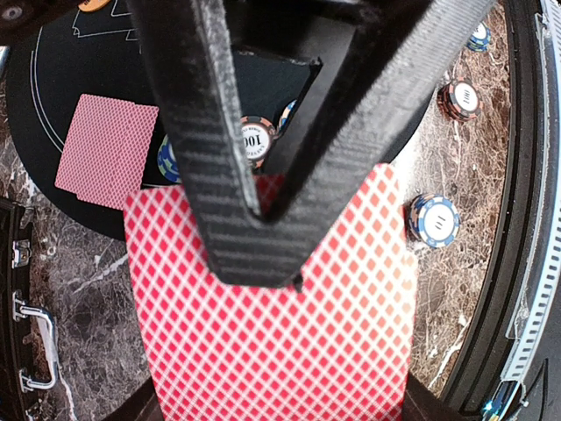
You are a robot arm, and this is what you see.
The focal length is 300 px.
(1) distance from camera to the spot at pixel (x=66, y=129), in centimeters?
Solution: Around 23.3 cm
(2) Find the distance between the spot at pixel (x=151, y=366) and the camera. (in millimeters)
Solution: Around 64 mm
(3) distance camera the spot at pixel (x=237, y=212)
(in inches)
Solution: Around 2.0 in
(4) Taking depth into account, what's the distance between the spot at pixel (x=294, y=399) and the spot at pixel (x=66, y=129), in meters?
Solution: Around 0.292 m
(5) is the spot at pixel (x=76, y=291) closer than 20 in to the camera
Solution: Yes
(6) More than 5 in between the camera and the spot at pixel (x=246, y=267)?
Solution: No
